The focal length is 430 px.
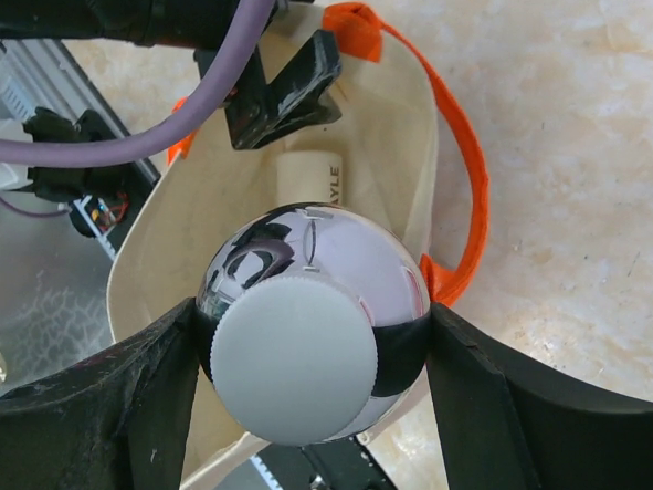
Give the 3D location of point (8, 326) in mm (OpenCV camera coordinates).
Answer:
(-494, 127, 670)

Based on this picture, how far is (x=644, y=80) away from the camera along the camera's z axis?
38.2 centimetres

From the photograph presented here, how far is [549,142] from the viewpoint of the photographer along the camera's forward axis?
0.411 meters

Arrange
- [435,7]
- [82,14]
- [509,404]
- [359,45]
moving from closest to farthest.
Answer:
[509,404]
[82,14]
[359,45]
[435,7]

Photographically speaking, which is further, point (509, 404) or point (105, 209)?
point (105, 209)

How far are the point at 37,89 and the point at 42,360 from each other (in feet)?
1.328

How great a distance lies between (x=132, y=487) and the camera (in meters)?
0.083

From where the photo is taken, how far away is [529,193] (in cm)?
41.9

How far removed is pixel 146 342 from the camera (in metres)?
0.100

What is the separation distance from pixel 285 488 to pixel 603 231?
0.449 metres

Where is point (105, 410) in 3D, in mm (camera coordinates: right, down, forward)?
(-37, 28, 73)

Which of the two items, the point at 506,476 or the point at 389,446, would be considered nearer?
the point at 506,476

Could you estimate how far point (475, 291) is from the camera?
440 mm

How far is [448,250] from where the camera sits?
448 millimetres

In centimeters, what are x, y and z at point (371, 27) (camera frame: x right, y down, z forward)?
(2.5, -12.1, 23.8)

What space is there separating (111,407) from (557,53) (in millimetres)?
469

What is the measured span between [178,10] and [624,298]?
427mm

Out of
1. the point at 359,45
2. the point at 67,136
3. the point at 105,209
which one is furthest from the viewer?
the point at 105,209

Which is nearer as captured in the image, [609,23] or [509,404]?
[509,404]

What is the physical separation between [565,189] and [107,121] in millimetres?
576

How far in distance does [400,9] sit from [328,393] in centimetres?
46.4

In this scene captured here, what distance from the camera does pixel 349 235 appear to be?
12.2cm

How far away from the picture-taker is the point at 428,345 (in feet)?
0.428
